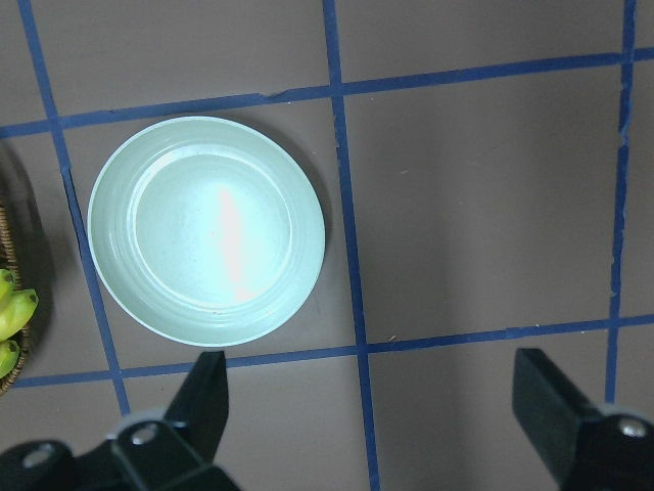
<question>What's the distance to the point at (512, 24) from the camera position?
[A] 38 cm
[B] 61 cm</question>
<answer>A</answer>
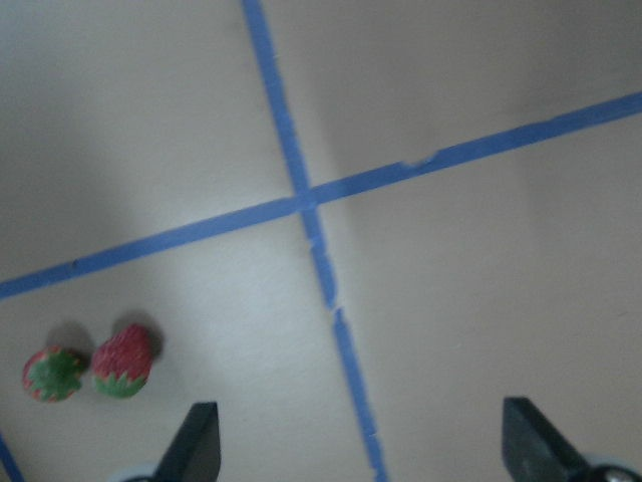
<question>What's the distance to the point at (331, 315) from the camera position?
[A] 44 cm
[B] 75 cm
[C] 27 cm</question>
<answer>C</answer>
